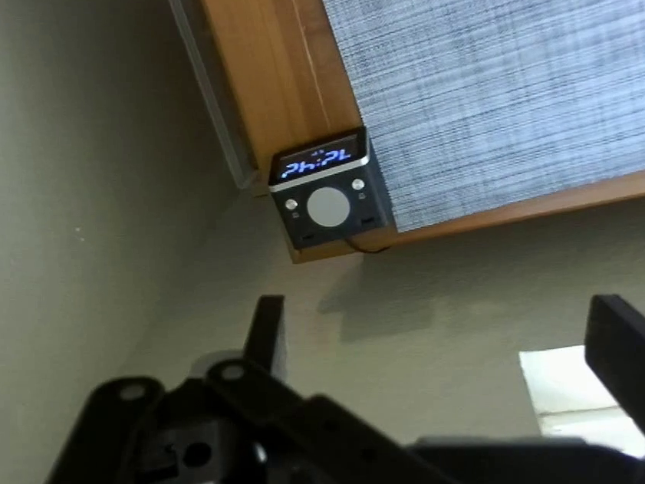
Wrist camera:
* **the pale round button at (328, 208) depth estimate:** 51.7 centimeters
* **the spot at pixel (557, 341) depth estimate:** 51.4 centimeters
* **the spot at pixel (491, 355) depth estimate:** 52.4 centimeters
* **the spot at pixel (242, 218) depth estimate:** 103.1 centimeters
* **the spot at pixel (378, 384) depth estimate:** 53.8 centimeters
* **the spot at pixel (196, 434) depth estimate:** 11.3 centimeters
